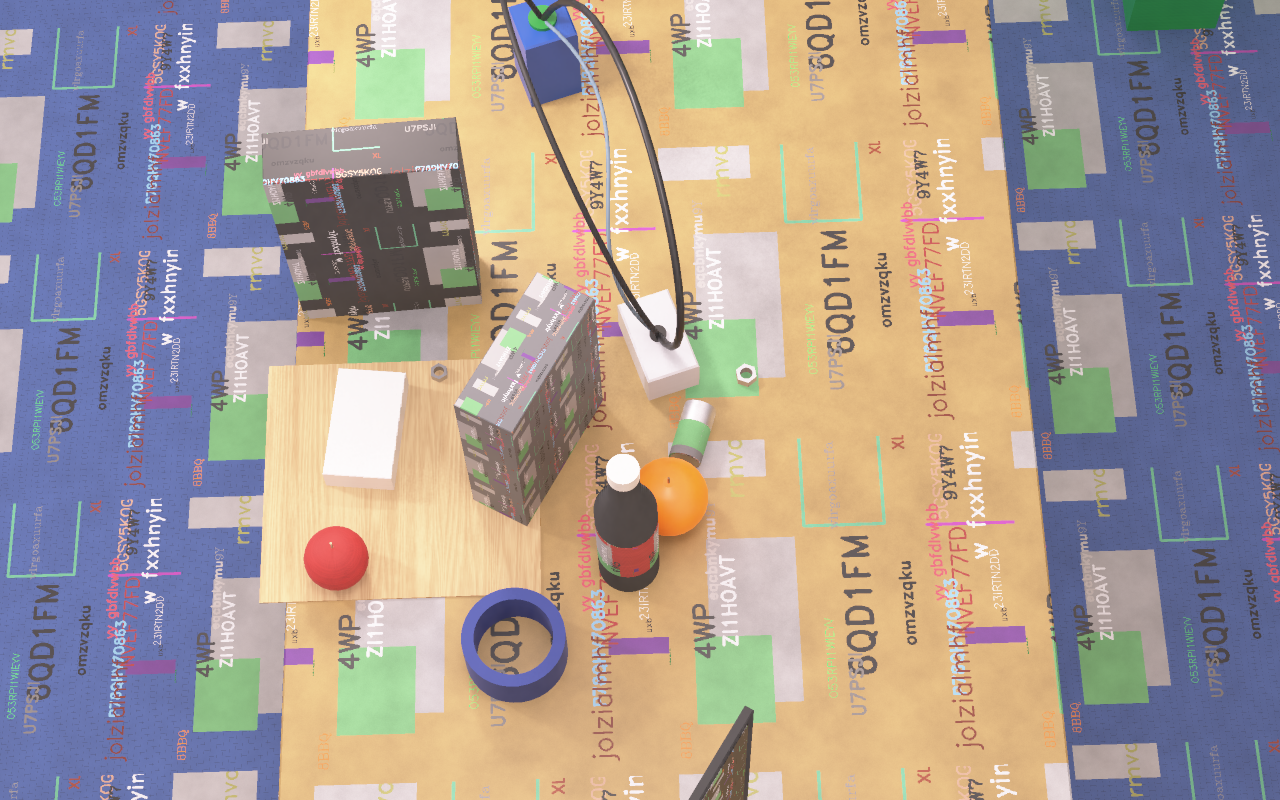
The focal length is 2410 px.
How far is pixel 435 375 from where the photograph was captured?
2460mm

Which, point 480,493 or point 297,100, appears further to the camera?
point 297,100

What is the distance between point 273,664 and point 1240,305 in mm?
1458

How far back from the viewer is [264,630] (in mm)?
3281

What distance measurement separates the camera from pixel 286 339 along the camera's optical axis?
3472 mm

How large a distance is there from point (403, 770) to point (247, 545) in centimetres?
110.1

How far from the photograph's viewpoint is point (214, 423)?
3417 mm

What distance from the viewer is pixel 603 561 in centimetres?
232.2

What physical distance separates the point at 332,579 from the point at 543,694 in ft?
0.76

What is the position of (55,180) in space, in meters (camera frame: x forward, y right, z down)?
(3.594, -0.870, -0.327)

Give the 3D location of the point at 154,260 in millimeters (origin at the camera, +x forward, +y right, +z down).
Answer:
(3532, -710, -204)

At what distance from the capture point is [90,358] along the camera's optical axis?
346.5 cm

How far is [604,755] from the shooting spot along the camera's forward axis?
90.35 inches

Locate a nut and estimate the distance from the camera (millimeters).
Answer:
(744,380), 2450 millimeters

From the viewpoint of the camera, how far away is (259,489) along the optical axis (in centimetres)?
337.1

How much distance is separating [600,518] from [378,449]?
28.3cm

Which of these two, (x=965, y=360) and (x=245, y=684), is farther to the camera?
(x=245, y=684)

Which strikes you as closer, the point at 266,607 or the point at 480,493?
the point at 480,493
